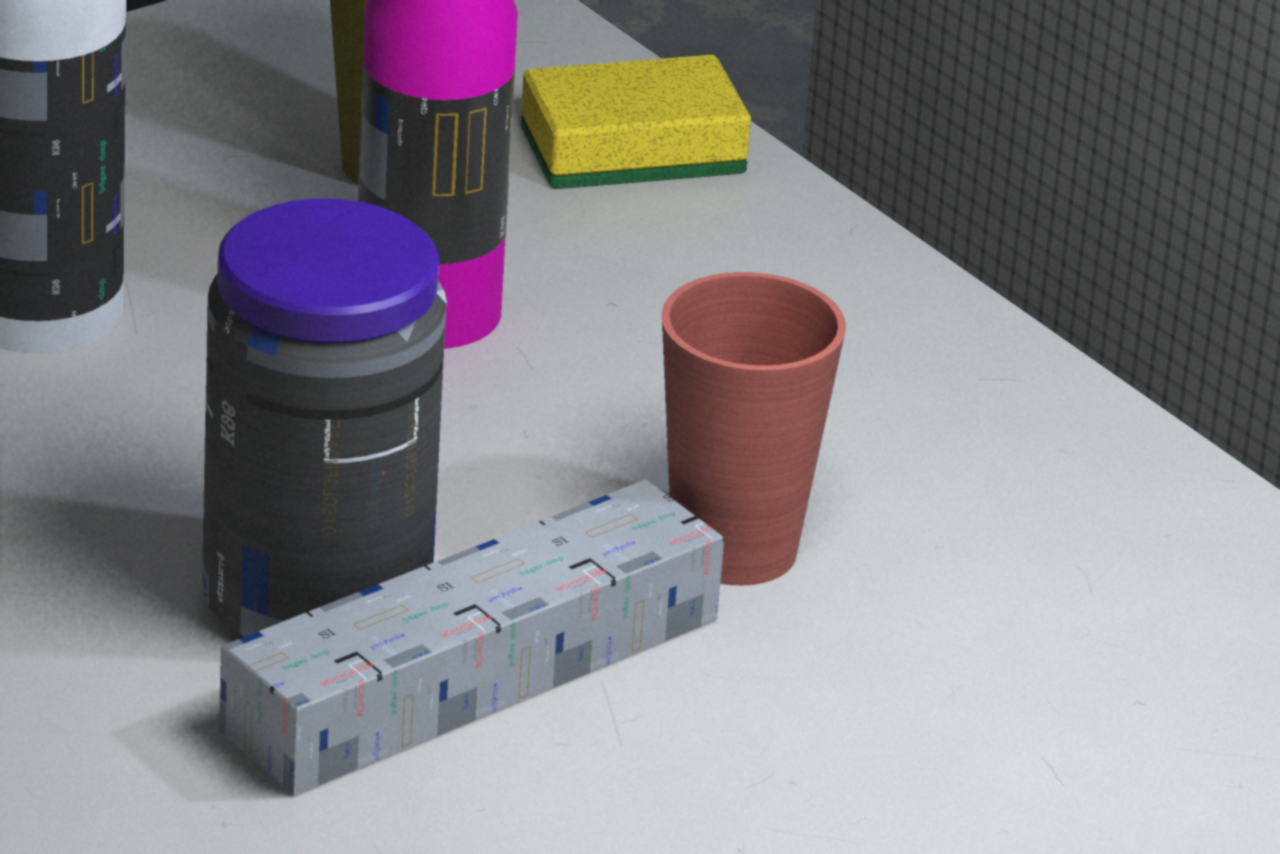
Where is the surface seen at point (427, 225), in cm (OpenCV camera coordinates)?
(-8.4, -8.0, 205.8)

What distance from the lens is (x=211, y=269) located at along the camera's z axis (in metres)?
2.13

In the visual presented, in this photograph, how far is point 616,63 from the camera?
2238mm

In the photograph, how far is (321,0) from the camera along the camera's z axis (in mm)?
2329

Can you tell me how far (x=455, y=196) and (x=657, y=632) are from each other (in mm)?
225

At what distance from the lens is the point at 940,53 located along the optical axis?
252.7 cm

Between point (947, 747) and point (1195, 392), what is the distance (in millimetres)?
592

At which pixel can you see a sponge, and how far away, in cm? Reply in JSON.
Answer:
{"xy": [634, 121], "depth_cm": 219.7}

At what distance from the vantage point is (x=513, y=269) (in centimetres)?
214.6

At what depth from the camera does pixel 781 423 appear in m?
1.92

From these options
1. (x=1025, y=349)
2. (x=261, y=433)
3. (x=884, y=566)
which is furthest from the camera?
(x=1025, y=349)

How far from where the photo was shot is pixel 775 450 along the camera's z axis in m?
1.93

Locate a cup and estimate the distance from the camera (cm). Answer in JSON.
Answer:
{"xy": [748, 410], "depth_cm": 191.1}

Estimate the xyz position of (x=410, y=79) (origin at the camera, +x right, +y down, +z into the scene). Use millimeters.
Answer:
(-89, -135, 2025)

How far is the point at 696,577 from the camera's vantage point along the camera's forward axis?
1.92 metres

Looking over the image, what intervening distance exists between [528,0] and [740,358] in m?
0.42

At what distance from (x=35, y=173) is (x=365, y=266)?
22.6cm

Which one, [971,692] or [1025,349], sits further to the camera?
[1025,349]

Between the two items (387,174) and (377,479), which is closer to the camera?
(377,479)
